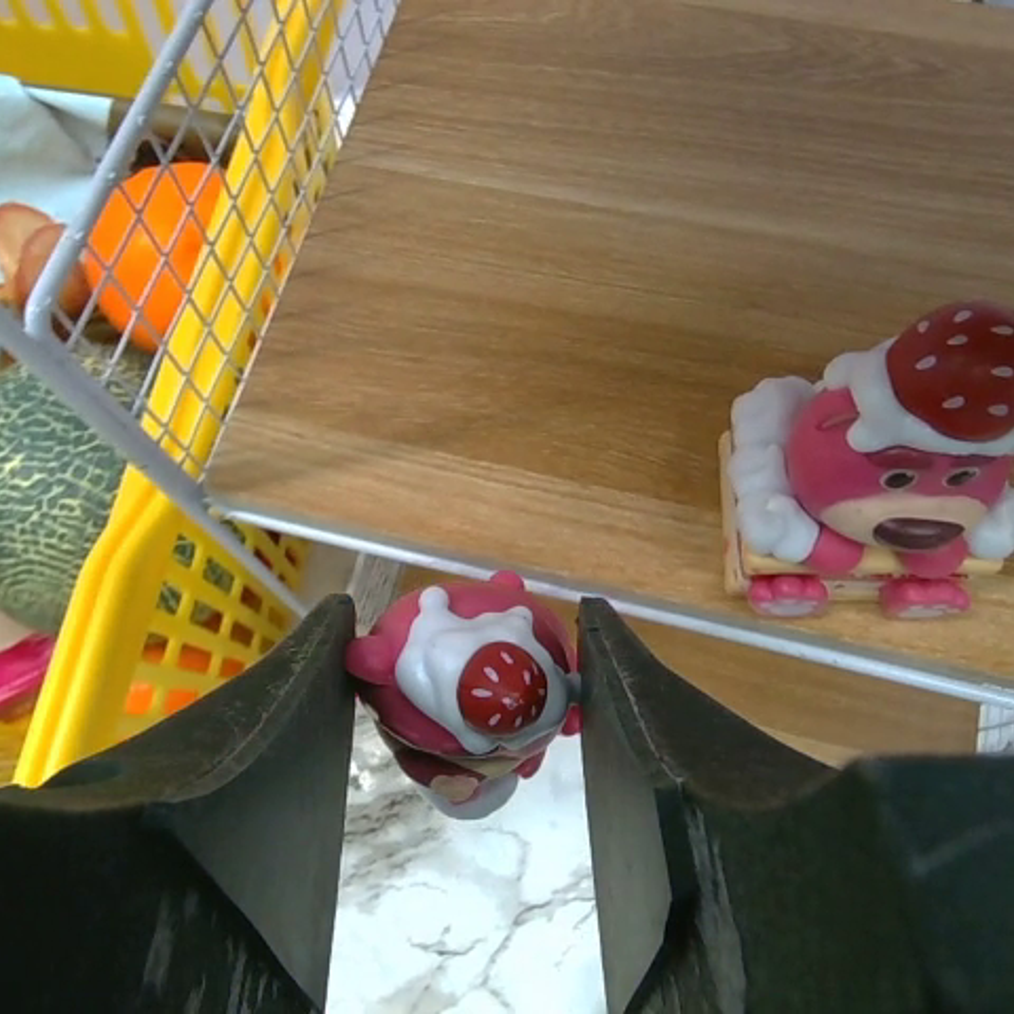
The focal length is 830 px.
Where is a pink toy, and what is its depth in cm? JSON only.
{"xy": [467, 687], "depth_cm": 12.1}
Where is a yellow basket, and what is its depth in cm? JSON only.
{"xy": [134, 660], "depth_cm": 20.3}
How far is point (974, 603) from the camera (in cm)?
17.3
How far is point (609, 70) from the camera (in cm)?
22.6
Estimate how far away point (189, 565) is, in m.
0.27
